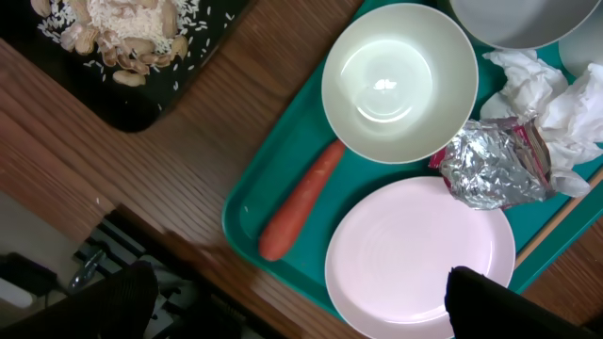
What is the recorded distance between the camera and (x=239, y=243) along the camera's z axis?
0.987 ft

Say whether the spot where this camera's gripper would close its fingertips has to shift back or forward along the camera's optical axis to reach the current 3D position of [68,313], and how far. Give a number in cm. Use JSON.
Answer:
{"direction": "back", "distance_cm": 3.3}

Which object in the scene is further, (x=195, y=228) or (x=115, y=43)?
(x=195, y=228)

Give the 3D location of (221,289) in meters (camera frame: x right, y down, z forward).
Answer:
(-0.087, 0.129, 0.330)

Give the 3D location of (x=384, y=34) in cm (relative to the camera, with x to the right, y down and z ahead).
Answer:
(6.9, -11.3, 25.4)

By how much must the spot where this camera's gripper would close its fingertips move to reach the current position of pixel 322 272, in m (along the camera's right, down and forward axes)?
(0.022, 0.074, 0.227)

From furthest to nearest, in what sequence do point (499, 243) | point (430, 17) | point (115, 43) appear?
point (499, 243)
point (115, 43)
point (430, 17)

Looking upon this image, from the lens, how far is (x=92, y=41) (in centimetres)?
25.7

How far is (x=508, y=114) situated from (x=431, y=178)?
0.088 metres

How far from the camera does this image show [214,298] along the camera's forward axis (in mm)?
312

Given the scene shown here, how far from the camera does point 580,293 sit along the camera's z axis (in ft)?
1.095

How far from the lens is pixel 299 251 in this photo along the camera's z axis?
31.7 centimetres

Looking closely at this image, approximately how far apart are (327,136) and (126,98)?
0.187m

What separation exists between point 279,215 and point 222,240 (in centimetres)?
7.6

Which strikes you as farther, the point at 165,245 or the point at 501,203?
the point at 165,245

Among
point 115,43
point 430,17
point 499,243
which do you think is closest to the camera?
point 430,17

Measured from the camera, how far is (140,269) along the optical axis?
3.42 inches

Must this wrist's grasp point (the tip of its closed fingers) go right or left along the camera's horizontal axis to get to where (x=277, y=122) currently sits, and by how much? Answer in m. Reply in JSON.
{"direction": "left", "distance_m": 0.021}

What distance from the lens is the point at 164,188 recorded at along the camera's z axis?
0.303 metres

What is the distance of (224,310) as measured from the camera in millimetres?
309

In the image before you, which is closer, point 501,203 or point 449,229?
point 501,203

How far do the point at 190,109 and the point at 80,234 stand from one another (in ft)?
0.584

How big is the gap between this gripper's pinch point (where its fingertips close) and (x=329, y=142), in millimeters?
203

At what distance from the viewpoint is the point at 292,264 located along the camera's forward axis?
0.320m

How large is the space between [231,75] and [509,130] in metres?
0.230

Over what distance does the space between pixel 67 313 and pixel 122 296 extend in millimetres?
17

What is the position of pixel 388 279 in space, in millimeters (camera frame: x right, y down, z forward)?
(91, 115, 322)
